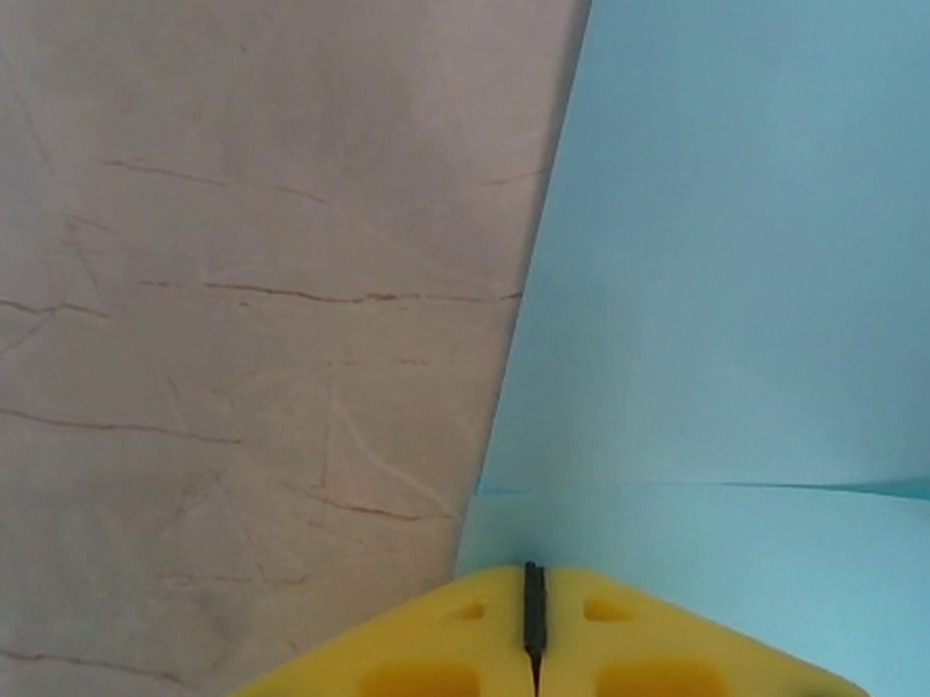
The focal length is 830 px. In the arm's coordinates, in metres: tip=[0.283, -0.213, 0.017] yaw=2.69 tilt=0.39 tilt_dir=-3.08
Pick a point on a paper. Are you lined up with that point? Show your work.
Paper: at (874, 238)
Spot straight below the gripper: (532, 607)
Gap right in the image ~ 0.042 m
Gap up in the image ~ 0.040 m
Image right, in the arm's axes = (cos(yaw), sin(yaw)) = (cos(2.69), sin(2.69)) = (-0.900, 0.436)
Image up, in the arm's axes = (-sin(yaw), cos(yaw)) = (-0.436, -0.900)
Move = gap right * image right + gap up * image up = 0.042 * (-0.900, 0.436) + 0.040 * (-0.436, -0.900) = (-0.055, -0.018) m
Goal = tip + move = (0.283, -0.213) + (-0.055, -0.018) = (0.228, -0.231) m
Distance to move = sqrt((-0.055)**2 + (-0.018)**2) = 0.058 m
Lined up (within 0.02 m)? 0.058 >= 0.02, so no
